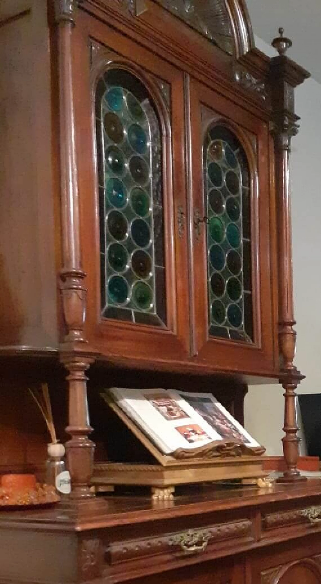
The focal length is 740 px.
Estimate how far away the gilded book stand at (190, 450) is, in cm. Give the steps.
Edge pixels: (94, 465), (265, 481)
True size: about 37.0 cm
Apparent size = sqrt((265 - 94)^2 + (481 - 465)^2) = 172 px
Distance = focal length * true size / apparent size = 740 * 37.0 / 172 = 159.2 cm
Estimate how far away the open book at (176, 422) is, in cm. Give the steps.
Edge pixels: (107, 391), (264, 451)
True size: about 38.7 cm
Apparent size = sqrt((264 - 107)^2 + (451 - 391)^2) = 168 px
Distance = focal length * true size / apparent size = 740 * 38.7 / 168 = 170.5 cm
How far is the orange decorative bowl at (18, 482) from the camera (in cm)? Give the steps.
Edge pixels: (0, 482), (36, 482)
True size: about 6.9 cm
Apparent size = 36 - 0 = 36 px
Distance = focal length * true size / apparent size = 740 * 6.9 / 36 = 141.8 cm
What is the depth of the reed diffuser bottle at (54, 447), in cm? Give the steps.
Edge pixels: (41, 384), (62, 495)
True size: about 23.3 cm
Apparent size = sqrt((62 - 41)^2 + (495 - 384)^2) = 113 px
Distance = focal length * true size / apparent size = 740 * 23.3 / 113 = 152.6 cm
